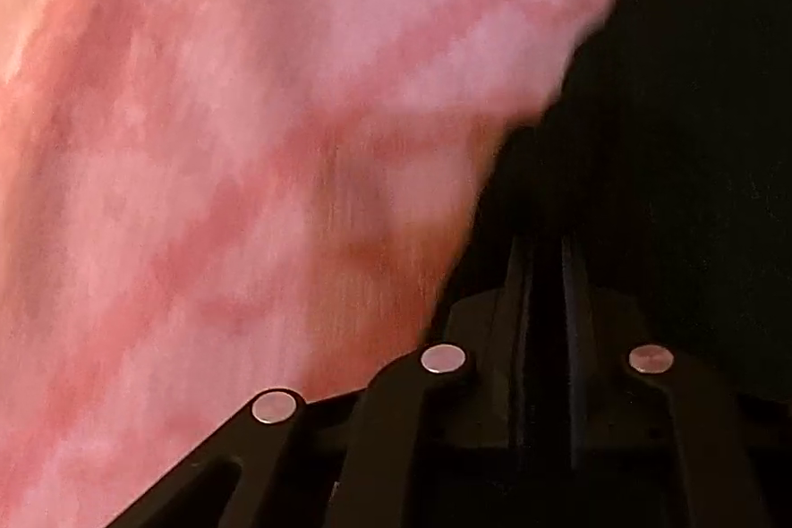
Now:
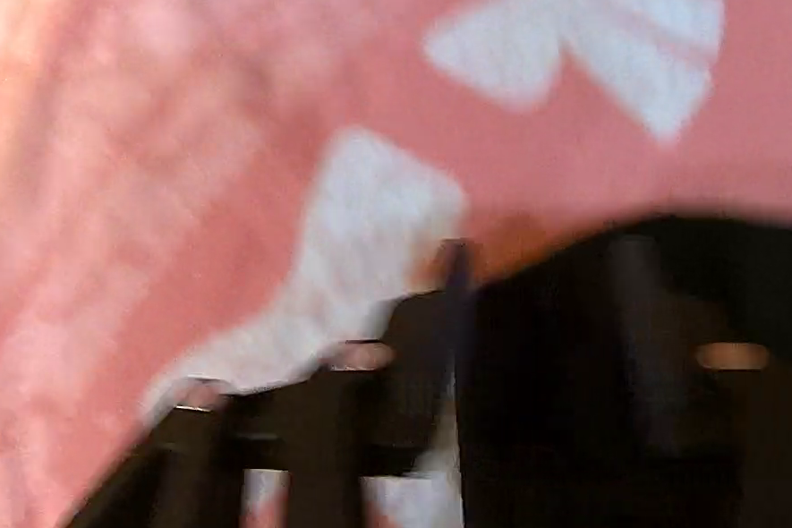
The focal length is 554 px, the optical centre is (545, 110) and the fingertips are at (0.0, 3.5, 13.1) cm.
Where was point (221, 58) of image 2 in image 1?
[312, 158]
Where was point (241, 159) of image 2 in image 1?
[342, 325]
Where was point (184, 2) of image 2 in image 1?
[259, 47]
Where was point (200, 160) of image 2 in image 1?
[281, 316]
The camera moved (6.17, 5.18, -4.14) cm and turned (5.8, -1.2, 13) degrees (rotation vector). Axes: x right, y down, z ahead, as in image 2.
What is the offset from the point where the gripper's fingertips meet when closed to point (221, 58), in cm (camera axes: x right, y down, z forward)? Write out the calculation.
In image 1: (312, 158)
Lens distortion: significant, but it mostly cancels in the depth
With the camera's turn undone = (312, 158) rotated by (-5.8, 1.2, -13) degrees = (344, 265)
Disparity in y = 265 - 58 = 207 px
Pixels from centre = 265 - 110 = 155 px
Depth = (focal length * move down - pixels from centre * move ahead) / disparity = (554 * 5.18 - 155 * (-4.14)) / 207 = (2869.72 - (-641.7)) / 207 = 3511.42 / 207 = 17.0 cm
Right of the camera: about -11.4 cm
Down from the camera: about -1.8 cm
From the fingertips = (right, down, depth) - fingertips = (-11.4, -1.8, 17.0) - (0.0, 3.5, 13.1) = (-11.4, -5.3, 3.9) cm
Between the fingers? no
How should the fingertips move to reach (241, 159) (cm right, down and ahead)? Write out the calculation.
In image 1: (342, 325)
Lens distortion: significant, but it mostly cancels in the depth
With the camera's turn undone = (342, 325) rotated by (-5.8, 1.2, -13) degrees = (407, 432)
Disparity in y = 432 - 159 = 273 px
Pixels from centre = 432 - 110 = 322 px
Depth = (focal length * move down - pixels from centre * move ahead) / disparity = (554 * 5.18 - 322 * (-4.14)) / 273 = (2869.72 - (-1333.08)) / 273 = 4202.8 / 273 = 15.4 cm
Right of the camera: about -9.5 cm
Down from the camera: about 1.5 cm
From the fingertips = (right, down, depth) - fingertips = (-9.5, 1.5, 15.4) - (0.0, 3.5, 13.1) = (-9.5, -2.0, 2.3) cm
Between the fingers? no
